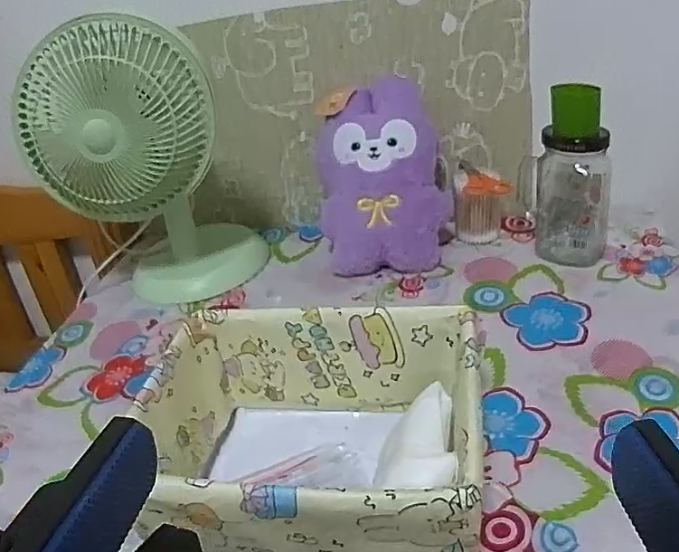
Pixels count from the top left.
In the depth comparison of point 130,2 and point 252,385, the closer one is point 252,385.
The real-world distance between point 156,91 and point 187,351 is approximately 0.242 meters.
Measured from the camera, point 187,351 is 0.367 meters away.
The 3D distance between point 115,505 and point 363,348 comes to 0.288 meters.
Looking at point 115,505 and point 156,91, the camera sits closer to point 115,505.
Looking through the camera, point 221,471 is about 0.375 meters away.
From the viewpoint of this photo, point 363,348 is 0.372 meters away.
